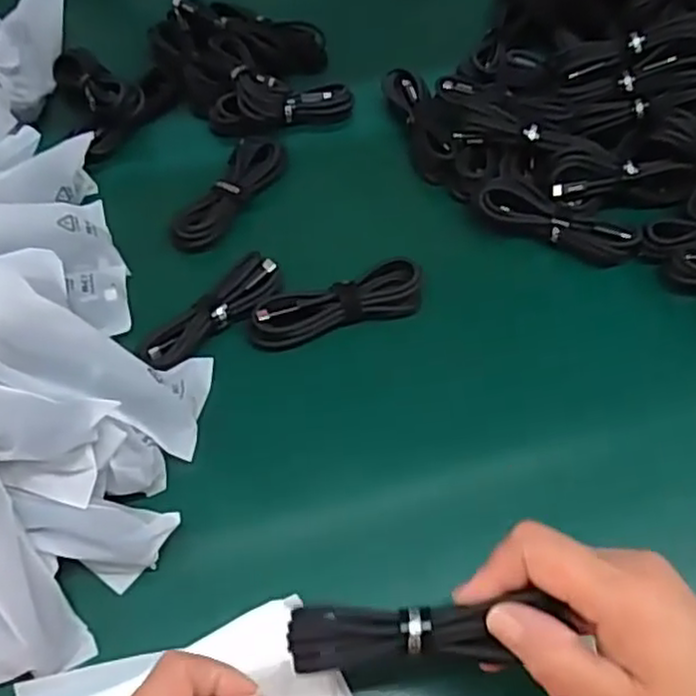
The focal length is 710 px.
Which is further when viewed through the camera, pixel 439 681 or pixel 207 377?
pixel 207 377

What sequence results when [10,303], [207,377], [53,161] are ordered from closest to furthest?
[10,303], [207,377], [53,161]

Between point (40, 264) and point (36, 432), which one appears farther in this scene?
point (40, 264)

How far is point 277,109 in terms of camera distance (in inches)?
20.92

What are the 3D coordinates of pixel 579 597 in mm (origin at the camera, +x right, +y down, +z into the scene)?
(85, 92, 262)

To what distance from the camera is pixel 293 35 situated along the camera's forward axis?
594 mm

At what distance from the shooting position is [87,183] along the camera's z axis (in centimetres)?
50.8

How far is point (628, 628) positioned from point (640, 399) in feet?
0.837

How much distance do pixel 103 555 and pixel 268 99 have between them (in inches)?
13.44

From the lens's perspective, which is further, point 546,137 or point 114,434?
point 546,137

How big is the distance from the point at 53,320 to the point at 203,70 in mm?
268

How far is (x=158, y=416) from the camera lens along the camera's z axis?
1.310ft

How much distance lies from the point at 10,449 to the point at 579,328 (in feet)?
1.218

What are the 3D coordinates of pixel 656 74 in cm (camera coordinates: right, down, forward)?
(22.3, -19.8, 51.4)

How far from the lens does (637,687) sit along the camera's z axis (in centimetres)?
24.9

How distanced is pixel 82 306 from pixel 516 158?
1.052ft

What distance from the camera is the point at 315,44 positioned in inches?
23.43

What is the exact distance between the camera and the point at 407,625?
0.282 m

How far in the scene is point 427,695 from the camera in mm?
346

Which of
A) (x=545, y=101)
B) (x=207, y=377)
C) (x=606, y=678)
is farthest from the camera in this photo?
(x=545, y=101)

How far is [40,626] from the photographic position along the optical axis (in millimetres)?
333

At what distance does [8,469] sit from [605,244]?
39.3 centimetres

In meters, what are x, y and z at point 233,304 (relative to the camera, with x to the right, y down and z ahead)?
(-0.073, -0.028, 0.452)
